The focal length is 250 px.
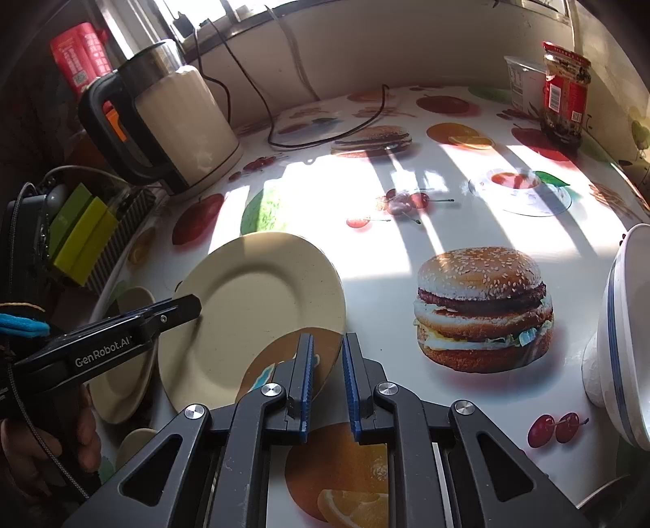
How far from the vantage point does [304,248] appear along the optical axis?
6.44 inches

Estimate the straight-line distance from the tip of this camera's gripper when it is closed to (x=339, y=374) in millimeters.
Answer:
20

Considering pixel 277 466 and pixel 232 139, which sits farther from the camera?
pixel 232 139

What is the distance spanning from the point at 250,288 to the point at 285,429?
12.0 cm

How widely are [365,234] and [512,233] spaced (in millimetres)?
112

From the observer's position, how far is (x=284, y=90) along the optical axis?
38.2cm

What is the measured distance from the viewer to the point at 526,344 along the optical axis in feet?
0.339

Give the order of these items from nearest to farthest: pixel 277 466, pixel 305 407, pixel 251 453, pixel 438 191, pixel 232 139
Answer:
pixel 251 453 → pixel 305 407 → pixel 277 466 → pixel 438 191 → pixel 232 139

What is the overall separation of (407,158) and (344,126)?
0.418ft

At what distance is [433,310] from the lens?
134mm

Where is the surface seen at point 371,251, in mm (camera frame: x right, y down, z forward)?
(32, -17, 169)

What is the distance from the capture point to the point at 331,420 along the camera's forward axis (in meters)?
0.119

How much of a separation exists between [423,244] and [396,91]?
0.347m

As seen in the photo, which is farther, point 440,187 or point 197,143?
point 197,143

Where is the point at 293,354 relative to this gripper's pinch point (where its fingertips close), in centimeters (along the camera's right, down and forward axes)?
(-1.8, 0.7, 0.4)

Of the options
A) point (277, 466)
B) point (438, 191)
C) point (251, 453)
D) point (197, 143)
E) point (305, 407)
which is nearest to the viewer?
point (251, 453)

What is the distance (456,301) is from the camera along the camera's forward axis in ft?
0.433

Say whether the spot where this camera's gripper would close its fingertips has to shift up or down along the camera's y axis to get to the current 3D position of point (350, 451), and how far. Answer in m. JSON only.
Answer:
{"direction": "down", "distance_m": 0.055}

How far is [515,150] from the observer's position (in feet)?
0.599

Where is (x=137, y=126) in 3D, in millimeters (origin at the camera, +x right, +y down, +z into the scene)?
(-231, -186, 201)

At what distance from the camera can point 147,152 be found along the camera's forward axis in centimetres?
23.1

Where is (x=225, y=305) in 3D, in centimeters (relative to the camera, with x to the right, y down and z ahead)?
(-7.3, 2.2, 17.3)

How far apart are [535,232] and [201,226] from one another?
1.058ft

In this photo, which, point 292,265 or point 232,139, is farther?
point 232,139

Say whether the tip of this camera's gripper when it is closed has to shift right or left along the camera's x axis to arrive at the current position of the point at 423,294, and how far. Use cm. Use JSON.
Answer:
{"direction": "right", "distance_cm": 5.8}

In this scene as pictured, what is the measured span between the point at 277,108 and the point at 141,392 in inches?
20.00

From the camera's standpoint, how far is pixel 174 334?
0.164m
